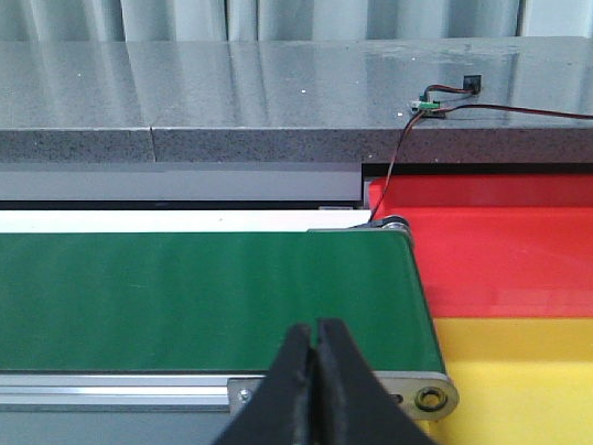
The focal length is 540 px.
Under 230 centimetres from the camera, the surface at (279, 20)? -> Yes
Under 90 centimetres from the camera, the surface at (337, 132)? -> Yes
Under 110 centimetres from the camera, the surface at (444, 174)? -> Yes
Under 50 centimetres from the camera, the surface at (110, 7)? -> No
Under 30 centimetres from the camera, the surface at (194, 178)? -> No
Under 70 centimetres from the camera, the surface at (374, 300)? -> Yes
For this image, determine the depth of the surface at (332, 364). No need to be exact. -> It's roughly 9 centimetres from the lens.
